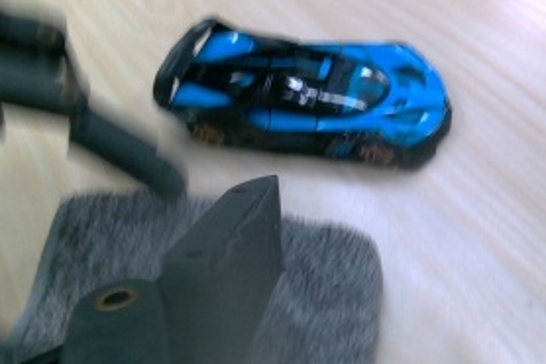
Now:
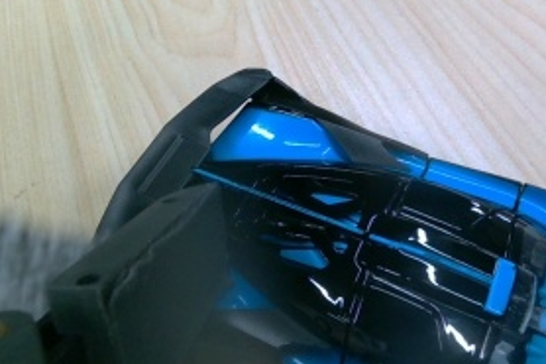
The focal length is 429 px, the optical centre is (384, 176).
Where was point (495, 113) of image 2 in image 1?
[342, 33]
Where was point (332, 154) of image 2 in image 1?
[254, 46]
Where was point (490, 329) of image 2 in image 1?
[322, 87]
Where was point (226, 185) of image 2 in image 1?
[206, 66]
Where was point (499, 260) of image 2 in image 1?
[324, 60]
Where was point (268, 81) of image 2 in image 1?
[218, 22]
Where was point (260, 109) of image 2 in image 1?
[216, 36]
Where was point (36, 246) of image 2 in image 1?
hidden
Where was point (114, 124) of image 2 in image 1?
[134, 74]
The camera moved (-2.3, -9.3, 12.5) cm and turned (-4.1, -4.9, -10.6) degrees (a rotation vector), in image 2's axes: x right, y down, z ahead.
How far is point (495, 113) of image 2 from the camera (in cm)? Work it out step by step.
In image 1: (342, 33)
Lens distortion: small
Without the rotation = (342, 33) rotated by (4.1, 4.9, 10.6) degrees = (409, -4)
Parallax in y = -4 - 113 = -117 px
Pixels from centre = -4 - 176 = -180 px
Depth = (focal length × move down - pixels from centre × move ahead) / parallax = (429 × (-9.3) - (-180) × 12.5) / (-117) = (-3989.7 - (-2250)) / (-117) = -1739.7 / (-117) = 14.9 cm
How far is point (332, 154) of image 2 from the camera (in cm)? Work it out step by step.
In image 1: (254, 46)
Lens distortion: small
Without the rotation = (254, 46) rotated by (4.1, 4.9, 10.6) degrees = (319, -4)
Parallax in y = -4 - 154 = -158 px
Pixels from centre = -4 - 176 = -180 px
Depth = (focal length × move down - pixels from centre × move ahead) / parallax = (429 × (-9.3) - (-180) × 12.5) / (-158) = (-3989.7 - (-2250)) / (-158) = -1739.7 / (-158) = 11.0 cm
